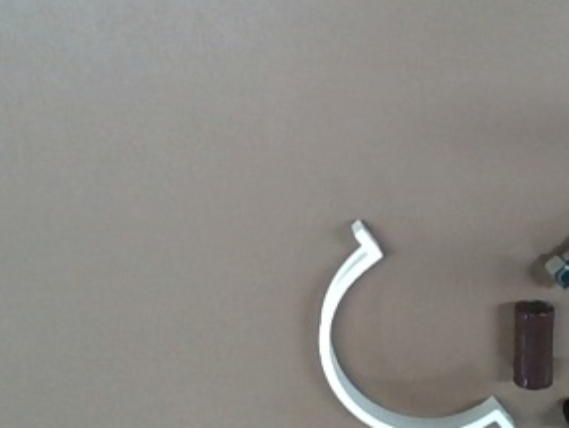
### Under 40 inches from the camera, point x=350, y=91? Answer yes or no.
Yes.

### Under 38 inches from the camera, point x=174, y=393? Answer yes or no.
Yes.

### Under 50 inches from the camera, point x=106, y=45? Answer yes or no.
Yes.

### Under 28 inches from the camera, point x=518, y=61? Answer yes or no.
Yes.

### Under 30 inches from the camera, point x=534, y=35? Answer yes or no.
Yes.

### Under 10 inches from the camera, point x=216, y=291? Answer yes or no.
No.

